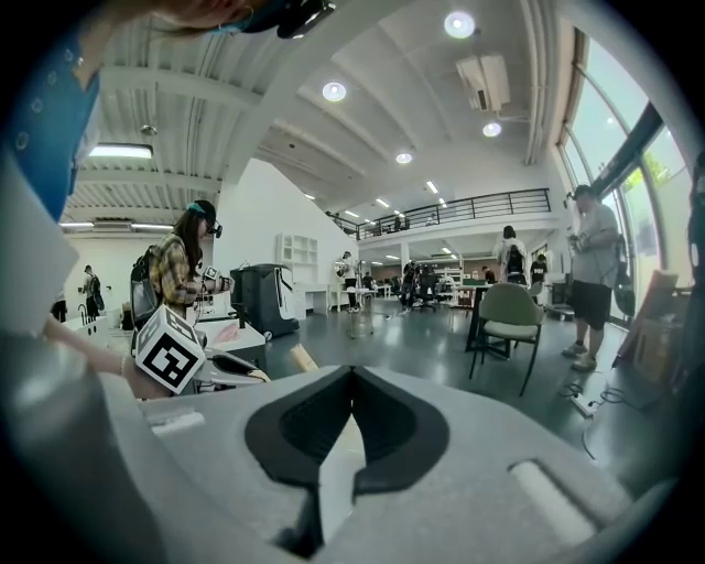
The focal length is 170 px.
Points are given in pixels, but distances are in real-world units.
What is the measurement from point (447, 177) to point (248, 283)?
23.453ft

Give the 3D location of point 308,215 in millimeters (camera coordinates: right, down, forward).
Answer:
(-1203, -1797, 4108)

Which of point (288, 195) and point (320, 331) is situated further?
point (288, 195)

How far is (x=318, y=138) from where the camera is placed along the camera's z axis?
4.966 m

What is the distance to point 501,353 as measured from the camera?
53.18 inches

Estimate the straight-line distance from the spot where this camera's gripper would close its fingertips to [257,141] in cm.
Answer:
228.0

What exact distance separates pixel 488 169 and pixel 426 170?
2.337 metres

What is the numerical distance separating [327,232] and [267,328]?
333.3 cm

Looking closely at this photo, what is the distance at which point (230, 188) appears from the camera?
2060 millimetres

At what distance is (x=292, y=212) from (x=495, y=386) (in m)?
4.563

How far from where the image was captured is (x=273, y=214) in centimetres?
329.0

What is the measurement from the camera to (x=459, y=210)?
4.971 meters

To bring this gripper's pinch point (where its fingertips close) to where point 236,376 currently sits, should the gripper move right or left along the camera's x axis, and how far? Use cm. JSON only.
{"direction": "left", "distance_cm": 17.4}

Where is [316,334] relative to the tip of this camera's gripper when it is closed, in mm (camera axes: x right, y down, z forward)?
(-593, 752, 2419)

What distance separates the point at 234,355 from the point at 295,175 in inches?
325.96

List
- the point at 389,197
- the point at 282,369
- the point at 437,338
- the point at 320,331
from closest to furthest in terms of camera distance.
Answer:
the point at 282,369 < the point at 437,338 < the point at 320,331 < the point at 389,197

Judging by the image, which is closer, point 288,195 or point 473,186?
point 288,195

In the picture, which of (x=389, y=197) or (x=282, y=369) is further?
(x=389, y=197)

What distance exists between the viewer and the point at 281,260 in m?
3.354

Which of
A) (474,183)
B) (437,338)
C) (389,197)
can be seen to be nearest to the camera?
(437,338)

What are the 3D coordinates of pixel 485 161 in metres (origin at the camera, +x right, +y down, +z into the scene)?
(4.545, -4.257, 4.086)

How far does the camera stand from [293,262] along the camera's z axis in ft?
11.821

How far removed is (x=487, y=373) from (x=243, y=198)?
14.553 feet

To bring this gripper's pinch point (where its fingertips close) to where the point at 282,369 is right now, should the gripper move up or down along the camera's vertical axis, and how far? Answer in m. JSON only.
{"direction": "down", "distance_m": 0.769}

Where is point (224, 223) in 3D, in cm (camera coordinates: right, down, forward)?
(-201.0, -93.2, 208.7)

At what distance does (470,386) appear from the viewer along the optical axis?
1.024m

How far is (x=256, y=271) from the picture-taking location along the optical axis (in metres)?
2.028
